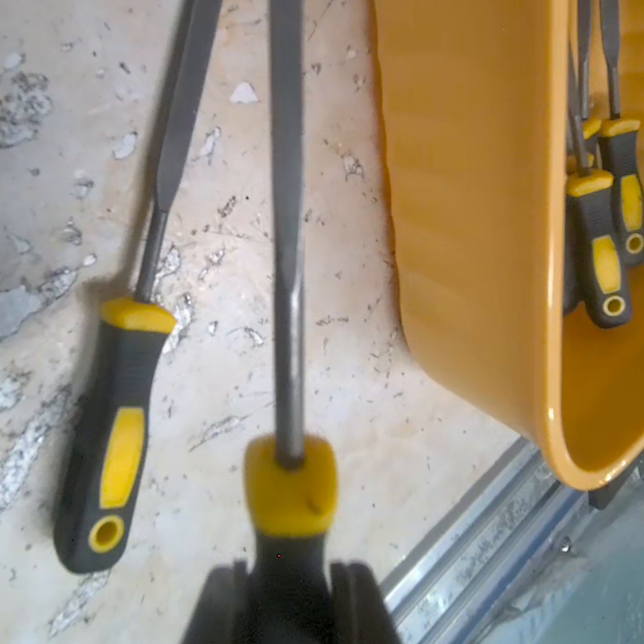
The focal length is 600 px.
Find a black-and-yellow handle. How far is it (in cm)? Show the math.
Pixel: (108, 446)
Endpoints: (75, 429), (146, 445)
Size in pixels = sqrt((146 - 75)**2 + (445 - 429)**2) = 73 px
Real size ~ 1.7 cm
Distance = focal length * real size / size in pixels = 600 * 1.7 / 73 = 14.0 cm
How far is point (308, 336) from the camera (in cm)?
18.8
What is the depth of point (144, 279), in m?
0.144
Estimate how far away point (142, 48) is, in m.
0.139
